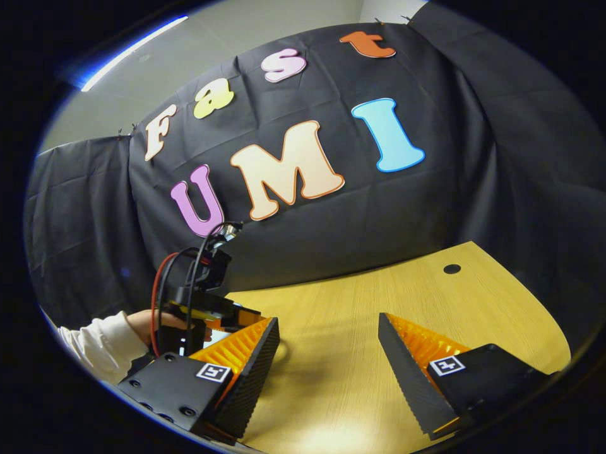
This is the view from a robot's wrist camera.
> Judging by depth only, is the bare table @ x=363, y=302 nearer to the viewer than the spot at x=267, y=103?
yes
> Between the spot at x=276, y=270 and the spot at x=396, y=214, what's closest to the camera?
the spot at x=396, y=214
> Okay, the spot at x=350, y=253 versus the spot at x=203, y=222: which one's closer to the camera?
the spot at x=350, y=253
